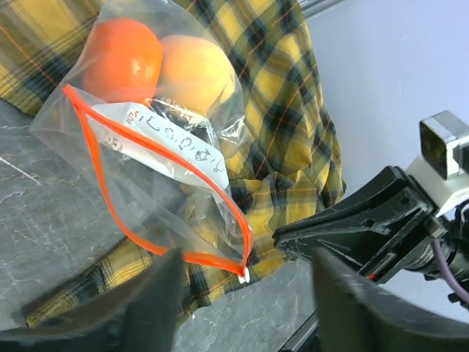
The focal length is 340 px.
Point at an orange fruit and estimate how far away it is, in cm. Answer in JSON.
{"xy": [123, 51], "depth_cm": 27.6}
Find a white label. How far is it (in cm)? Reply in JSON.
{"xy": [136, 117], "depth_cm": 23.3}
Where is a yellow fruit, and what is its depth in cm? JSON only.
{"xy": [198, 77], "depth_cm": 31.6}
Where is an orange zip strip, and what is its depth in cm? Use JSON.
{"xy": [232, 265], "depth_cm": 32.7}
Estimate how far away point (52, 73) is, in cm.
29.2
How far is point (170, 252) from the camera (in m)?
0.13
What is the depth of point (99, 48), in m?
0.27
